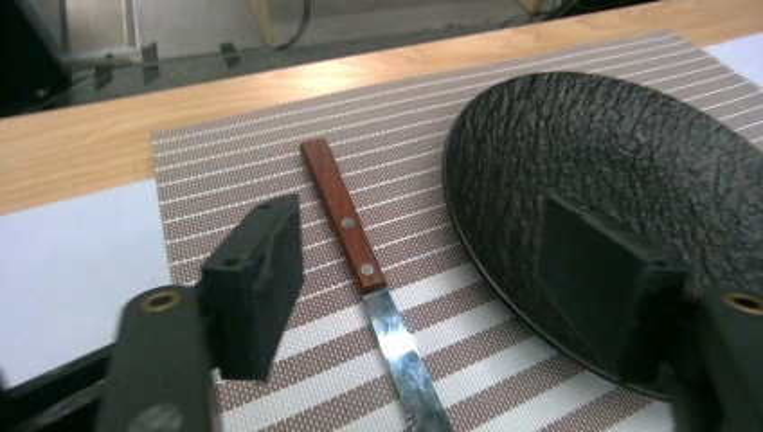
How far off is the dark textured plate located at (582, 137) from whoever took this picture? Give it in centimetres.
25 centimetres

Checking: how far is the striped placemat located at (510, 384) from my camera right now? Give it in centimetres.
17 centimetres

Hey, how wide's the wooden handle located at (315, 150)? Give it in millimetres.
15 millimetres

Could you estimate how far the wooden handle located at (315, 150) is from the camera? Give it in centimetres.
22 centimetres

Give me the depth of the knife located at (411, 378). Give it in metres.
0.16 metres

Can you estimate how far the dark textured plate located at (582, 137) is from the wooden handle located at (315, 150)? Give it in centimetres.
17 centimetres

